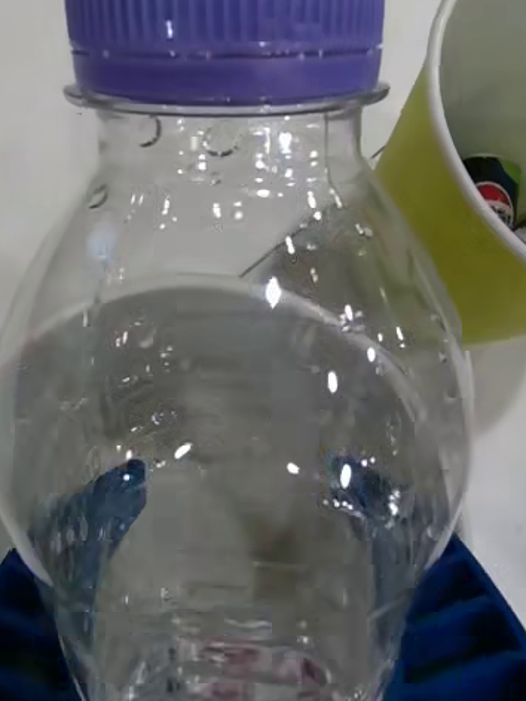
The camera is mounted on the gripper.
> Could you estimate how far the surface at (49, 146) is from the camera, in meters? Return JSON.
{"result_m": 0.444}
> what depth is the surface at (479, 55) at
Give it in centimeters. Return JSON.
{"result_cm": 34.8}
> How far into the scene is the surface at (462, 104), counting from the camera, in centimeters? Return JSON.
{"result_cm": 40.0}
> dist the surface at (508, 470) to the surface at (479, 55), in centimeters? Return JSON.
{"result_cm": 30.5}
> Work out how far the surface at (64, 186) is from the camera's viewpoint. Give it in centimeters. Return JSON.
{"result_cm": 44.1}
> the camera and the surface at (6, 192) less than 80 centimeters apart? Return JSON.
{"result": true}
